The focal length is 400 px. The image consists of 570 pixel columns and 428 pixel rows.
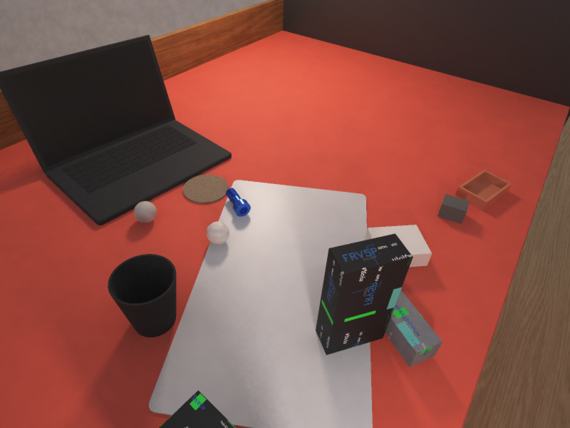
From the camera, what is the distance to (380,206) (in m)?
0.803

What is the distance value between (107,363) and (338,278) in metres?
0.334

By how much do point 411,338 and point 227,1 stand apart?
2.643 meters

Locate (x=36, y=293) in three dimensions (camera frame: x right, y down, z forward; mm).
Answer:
(-381, 122, 616)

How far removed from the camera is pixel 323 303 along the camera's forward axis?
0.523m

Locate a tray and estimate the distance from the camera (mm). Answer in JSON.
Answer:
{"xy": [483, 189], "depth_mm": 854}

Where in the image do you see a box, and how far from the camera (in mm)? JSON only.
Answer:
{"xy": [360, 291], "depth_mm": 475}

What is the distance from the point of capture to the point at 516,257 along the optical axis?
2.341 ft

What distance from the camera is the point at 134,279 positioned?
1.866 ft

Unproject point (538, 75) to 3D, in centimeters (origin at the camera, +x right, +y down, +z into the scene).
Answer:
(74.5, -40.7, 118.1)

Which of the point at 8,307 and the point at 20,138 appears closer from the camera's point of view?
the point at 8,307

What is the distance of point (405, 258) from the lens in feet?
1.510

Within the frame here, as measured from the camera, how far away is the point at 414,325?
21.69 inches

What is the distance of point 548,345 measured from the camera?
141.7 cm

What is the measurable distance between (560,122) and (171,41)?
111.6 centimetres

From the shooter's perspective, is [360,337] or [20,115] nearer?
[360,337]

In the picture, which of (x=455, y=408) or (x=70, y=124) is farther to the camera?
(x=70, y=124)

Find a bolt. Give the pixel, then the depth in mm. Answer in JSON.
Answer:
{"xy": [239, 203], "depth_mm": 743}

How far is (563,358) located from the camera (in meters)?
1.382

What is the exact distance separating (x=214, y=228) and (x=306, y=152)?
0.354 meters

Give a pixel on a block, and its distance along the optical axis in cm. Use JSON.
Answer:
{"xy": [453, 208], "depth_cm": 76.2}
